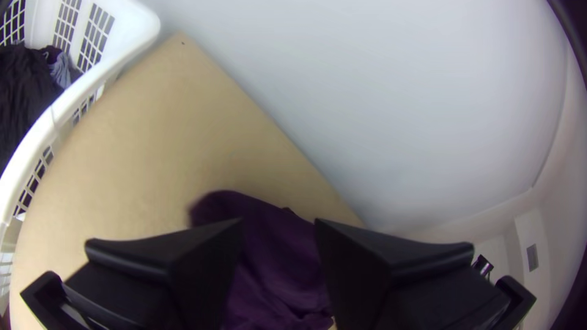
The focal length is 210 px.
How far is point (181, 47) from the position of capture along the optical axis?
296 millimetres

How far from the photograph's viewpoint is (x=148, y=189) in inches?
8.07

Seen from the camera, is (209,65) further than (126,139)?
Yes

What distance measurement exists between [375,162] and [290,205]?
0.421 metres

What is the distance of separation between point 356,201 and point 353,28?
71.7cm

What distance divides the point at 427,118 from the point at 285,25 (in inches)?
18.58

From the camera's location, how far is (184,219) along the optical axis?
231 millimetres

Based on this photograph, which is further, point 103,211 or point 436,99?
point 436,99

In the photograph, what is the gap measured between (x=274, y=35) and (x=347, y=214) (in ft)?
1.915

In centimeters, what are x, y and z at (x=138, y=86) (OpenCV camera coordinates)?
(-18.5, -10.9, 21.9)

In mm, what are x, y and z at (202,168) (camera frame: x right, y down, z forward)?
(-105, -1, 276)

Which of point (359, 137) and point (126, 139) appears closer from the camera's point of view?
point (126, 139)

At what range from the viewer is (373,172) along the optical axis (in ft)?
2.363

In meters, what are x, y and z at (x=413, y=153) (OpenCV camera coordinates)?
(0.461, -0.055, 0.614)

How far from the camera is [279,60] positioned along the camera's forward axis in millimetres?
455

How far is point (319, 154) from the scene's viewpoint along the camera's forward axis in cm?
68.4

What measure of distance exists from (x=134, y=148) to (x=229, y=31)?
360mm

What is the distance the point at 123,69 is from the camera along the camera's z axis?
197 millimetres

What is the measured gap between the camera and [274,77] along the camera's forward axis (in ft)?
1.606

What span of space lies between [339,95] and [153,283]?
21.58 inches

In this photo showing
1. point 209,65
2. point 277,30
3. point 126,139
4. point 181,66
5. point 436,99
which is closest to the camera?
point 126,139

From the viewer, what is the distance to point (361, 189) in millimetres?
814

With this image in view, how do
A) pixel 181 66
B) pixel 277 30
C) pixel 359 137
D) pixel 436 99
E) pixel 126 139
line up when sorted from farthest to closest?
pixel 359 137, pixel 436 99, pixel 277 30, pixel 181 66, pixel 126 139
